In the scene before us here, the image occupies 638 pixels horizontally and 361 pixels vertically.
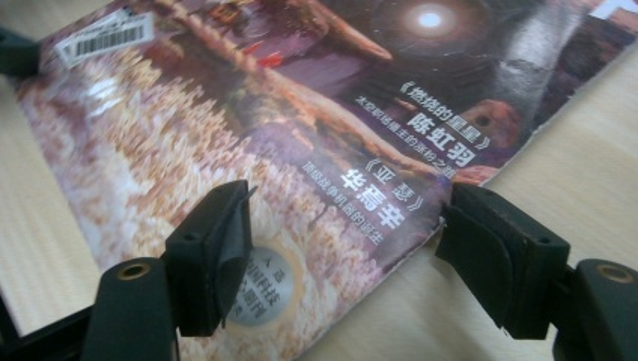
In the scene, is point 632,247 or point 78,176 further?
point 78,176

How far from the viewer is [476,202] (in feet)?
0.264

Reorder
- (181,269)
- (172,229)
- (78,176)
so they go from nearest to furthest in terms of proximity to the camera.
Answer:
(181,269), (172,229), (78,176)

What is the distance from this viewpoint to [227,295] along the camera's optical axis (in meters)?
0.069

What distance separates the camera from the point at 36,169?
13.3cm

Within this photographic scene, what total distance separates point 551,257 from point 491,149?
0.208 ft

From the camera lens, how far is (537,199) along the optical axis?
112 millimetres

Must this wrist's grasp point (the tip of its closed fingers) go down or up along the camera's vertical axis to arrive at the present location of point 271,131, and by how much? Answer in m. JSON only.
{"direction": "up", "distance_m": 0.022}

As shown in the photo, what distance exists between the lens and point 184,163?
0.105 m

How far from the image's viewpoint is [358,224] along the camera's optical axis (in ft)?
0.357

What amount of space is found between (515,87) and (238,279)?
0.125m

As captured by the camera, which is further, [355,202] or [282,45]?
[282,45]

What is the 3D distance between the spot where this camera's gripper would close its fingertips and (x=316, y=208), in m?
0.017

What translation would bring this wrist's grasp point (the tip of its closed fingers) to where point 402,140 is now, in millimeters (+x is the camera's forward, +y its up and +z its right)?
(9, 21, 22)

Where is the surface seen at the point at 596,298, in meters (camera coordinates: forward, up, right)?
(0.054, -0.020, 0.046)

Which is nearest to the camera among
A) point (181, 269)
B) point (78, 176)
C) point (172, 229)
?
point (181, 269)

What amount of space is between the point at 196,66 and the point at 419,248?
0.394 ft

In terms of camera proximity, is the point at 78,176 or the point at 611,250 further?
the point at 78,176

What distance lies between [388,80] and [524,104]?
0.172ft

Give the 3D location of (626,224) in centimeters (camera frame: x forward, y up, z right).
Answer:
(10.6, -1.5, 10.0)

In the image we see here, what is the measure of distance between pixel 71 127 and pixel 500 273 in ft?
0.541

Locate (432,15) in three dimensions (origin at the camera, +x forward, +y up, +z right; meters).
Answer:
(0.147, 0.074, 0.051)

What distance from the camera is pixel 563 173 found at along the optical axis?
0.115m

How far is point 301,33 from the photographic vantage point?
0.149 m

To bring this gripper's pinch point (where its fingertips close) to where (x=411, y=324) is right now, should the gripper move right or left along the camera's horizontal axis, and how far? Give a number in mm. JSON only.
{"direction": "right", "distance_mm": 20}

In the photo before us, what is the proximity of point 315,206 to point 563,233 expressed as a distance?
0.083m

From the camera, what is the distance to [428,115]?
126 millimetres
